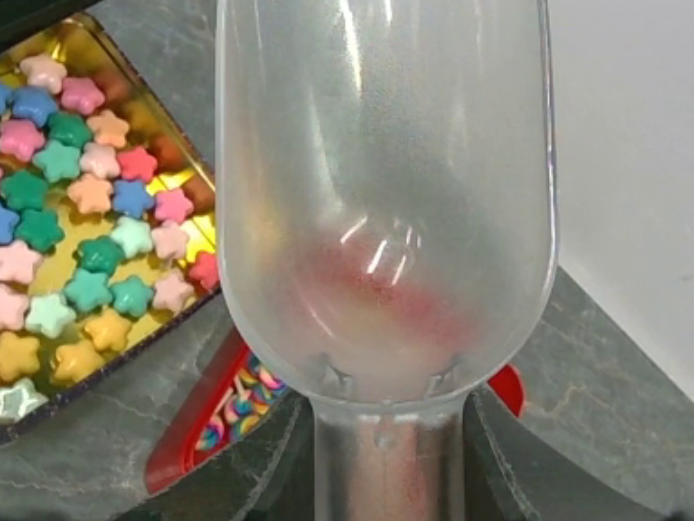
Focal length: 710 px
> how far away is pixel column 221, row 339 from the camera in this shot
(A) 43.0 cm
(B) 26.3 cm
A
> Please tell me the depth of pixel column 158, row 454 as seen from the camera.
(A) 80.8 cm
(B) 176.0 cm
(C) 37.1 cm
C
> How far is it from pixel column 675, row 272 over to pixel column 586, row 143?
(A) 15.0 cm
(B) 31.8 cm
A
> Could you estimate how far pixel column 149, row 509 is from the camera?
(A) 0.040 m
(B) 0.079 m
B
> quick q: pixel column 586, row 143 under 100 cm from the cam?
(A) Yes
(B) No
A
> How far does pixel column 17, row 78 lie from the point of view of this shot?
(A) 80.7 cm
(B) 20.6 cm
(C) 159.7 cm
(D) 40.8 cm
D
